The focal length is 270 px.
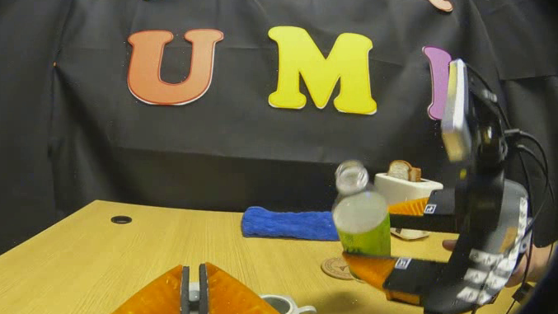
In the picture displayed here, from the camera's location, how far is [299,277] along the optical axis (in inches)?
16.14

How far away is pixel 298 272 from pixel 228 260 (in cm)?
13.1

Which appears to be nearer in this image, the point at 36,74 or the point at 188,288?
the point at 188,288

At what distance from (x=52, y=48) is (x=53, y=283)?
2.920ft

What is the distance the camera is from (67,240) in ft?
1.21

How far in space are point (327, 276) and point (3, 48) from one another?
108.0 cm

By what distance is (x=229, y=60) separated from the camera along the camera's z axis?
0.77 meters

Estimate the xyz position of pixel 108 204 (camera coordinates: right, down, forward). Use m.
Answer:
(-0.493, 0.166, 0.644)

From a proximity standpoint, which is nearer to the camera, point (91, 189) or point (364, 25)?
point (91, 189)

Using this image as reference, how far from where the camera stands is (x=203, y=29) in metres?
0.77

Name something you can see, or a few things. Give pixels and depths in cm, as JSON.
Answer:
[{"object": "blue cloth", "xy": [288, 224], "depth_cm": 63.8}, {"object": "tabletop", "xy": [77, 268], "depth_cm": 28.9}, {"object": "round coaster", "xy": [336, 268], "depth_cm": 44.2}]

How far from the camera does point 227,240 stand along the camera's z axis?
53.9 cm

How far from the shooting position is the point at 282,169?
0.78m

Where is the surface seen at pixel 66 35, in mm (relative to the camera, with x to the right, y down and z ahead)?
(-723, -531, 629)

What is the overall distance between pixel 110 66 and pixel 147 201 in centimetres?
53.5

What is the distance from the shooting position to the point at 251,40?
0.78 metres

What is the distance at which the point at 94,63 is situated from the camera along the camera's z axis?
2.211ft

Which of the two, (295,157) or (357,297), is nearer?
(357,297)
